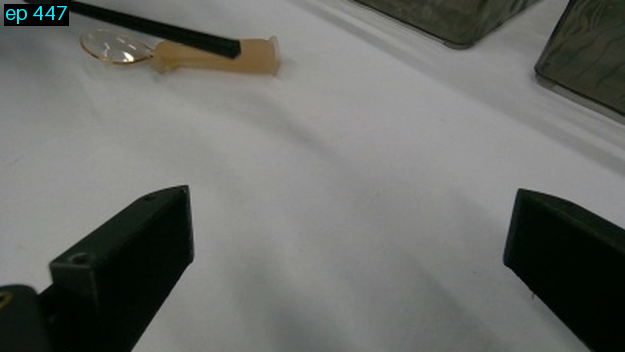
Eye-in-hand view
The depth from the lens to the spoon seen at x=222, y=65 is 7.9 inches.
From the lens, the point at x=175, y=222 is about 3.0 inches away.
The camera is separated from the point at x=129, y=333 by 2.4 inches.
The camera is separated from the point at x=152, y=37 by 9.4 inches.
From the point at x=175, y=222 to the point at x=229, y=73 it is 5.9 inches.
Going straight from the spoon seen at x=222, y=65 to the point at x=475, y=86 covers 5.7 inches.
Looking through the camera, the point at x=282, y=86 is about 7.6 inches away.
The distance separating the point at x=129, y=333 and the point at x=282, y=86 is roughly 6.1 inches.
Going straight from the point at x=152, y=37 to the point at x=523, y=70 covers 9.5 inches.
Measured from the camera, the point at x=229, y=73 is 8.0 inches away.
